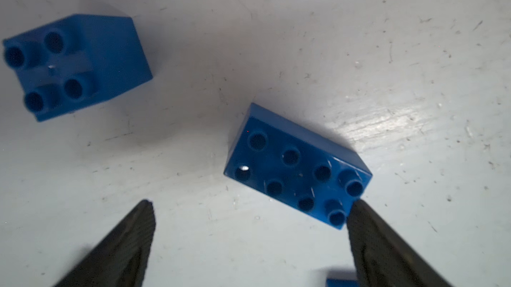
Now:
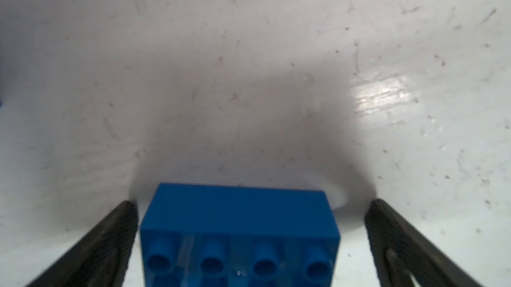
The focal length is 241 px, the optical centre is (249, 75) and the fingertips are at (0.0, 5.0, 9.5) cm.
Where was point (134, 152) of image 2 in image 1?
[235, 114]
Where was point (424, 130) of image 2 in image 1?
[439, 104]
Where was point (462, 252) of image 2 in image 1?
[475, 207]
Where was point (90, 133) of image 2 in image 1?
[208, 99]
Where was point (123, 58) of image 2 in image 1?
[237, 48]
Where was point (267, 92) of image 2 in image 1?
[330, 73]
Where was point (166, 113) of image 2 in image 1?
[261, 86]
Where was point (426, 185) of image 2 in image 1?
[443, 147]
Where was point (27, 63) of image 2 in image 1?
[176, 50]
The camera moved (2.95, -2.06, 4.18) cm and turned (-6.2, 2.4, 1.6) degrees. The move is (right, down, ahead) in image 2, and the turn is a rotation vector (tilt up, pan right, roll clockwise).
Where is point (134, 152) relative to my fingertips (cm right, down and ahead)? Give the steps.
In image 1: (235, 114)
Lens distortion: small
Without the rotation = (235, 114) rotated by (6.2, -2.4, -1.6) degrees = (226, 88)
Parallax in x = 226 − 134 = 92 px
Pixels from centre = 226 − 249 = -23 px
Depth = (focal length × move right − pixels from centre × move ahead) / parallax = (241 × 2.95 − (-23) × 4.18) / 92 = (710.95 − (-96.14)) / 92 = 807.09 / 92 = 8.8 cm
Right of the camera = (x − centre x) × depth / focal length = (134 − 249) × 8.8 / 241 = -4.2 cm
Down from the camera = (y − centre y) × depth / focal length = (152 − 75) × 8.8 / 241 = 2.8 cm
Offset = (right, down, depth) − fingertips = (-4.2, 2.8, 8.8) − (0.0, 5.0, 9.5) = (-4.2, -2.2, -0.7) cm
Is that point where the fingertips would close? no
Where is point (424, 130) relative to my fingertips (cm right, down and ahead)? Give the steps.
In image 1: (439, 104)
Lens distortion: small
Without the rotation = (439, 104) rotated by (6.2, -2.4, -1.6) degrees = (422, 72)
Parallax in y = 72 − 130 = -58 px
Pixels from centre = 72 − 75 = -3 px
Depth = (focal length × move down − pixels from centre × move ahead) / parallax = (241 × (-2.06) − (-3) × 4.18) / (-58) = (-496.46 − (-12.54)) / (-58) = -483.92 / (-58) = 8.3 cm
Right of the camera = (x − centre x) × depth / focal length = (424 − 249) × 8.3 / 241 = 6.0 cm
Down from the camera = (y − centre y) × depth / focal length = (130 − 75) × 8.3 / 241 = 1.9 cm
Offset = (right, down, depth) − fingertips = (6.0, 1.9, 8.3) − (0.0, 5.0, 9.5) = (6.0, -3.1, -1.2) cm
Is that point where the fingertips would close? no
